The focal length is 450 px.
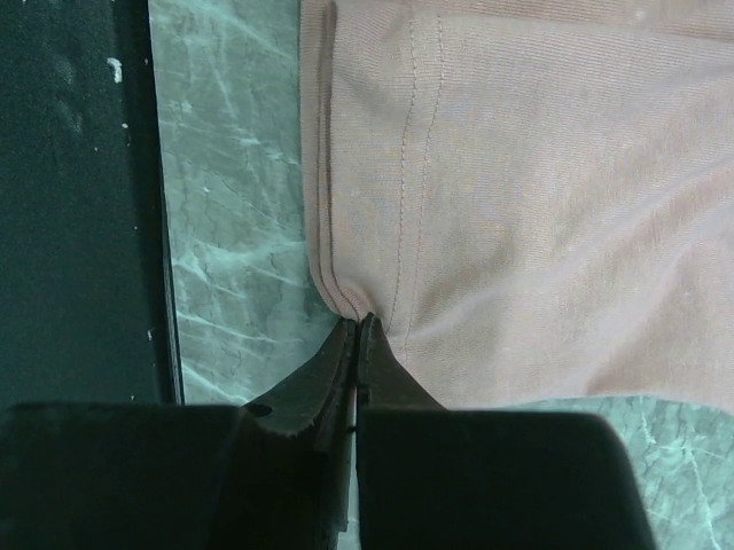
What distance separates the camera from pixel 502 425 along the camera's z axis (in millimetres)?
33

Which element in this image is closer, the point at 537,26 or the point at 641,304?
the point at 537,26

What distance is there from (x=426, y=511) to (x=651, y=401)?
0.194 metres

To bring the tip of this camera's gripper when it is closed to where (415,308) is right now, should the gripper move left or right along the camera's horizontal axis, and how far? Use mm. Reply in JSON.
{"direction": "right", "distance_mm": 19}

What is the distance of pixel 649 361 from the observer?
0.569 ft

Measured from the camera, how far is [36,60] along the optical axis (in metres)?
0.109

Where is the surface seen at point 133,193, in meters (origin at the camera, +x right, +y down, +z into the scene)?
(-0.068, -0.022, 0.126)

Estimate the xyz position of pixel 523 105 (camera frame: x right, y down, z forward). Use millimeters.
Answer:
(42, -47, 127)

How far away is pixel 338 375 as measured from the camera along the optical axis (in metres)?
0.097

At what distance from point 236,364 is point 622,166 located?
14.1 centimetres

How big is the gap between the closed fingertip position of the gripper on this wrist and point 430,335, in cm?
2.6

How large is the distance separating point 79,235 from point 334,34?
0.299 ft

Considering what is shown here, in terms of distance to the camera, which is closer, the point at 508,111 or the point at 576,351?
the point at 508,111

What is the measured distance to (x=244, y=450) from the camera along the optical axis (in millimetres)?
36

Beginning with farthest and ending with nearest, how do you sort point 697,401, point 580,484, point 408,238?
1. point 697,401
2. point 408,238
3. point 580,484

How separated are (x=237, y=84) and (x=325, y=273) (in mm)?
59

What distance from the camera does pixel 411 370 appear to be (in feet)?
0.537

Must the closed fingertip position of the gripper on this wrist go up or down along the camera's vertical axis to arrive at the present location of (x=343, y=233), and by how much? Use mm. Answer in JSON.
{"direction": "up", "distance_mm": 30}

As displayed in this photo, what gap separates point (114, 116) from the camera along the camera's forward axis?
4.61 inches

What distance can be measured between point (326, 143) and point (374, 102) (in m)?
0.017

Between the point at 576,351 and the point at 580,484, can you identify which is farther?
the point at 576,351

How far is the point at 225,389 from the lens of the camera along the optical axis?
0.159 m

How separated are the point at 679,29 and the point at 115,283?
0.584ft

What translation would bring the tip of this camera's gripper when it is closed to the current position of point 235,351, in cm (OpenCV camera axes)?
(-4.2, 0.8, 0.3)

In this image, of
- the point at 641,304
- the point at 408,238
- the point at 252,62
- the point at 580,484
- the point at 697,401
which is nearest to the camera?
the point at 580,484

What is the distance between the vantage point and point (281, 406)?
78 millimetres

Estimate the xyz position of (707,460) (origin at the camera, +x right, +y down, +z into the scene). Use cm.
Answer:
(15.2, 8.6, 20.4)
